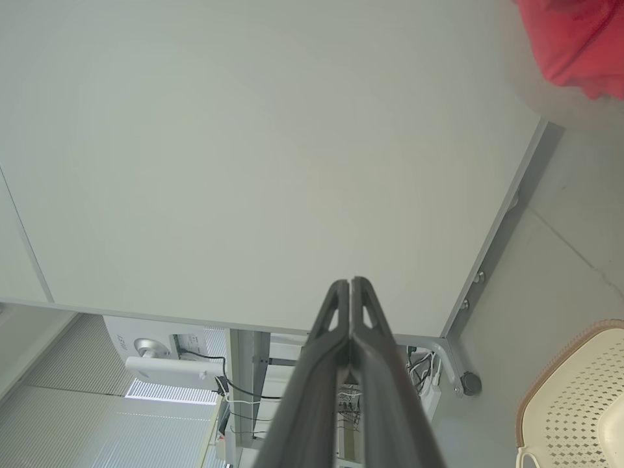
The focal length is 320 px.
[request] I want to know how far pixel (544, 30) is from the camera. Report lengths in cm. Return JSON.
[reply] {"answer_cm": 20.5}
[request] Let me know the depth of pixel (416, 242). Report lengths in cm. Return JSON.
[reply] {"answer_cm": 81.9}
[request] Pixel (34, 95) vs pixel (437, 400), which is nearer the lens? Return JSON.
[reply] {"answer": "pixel (34, 95)"}
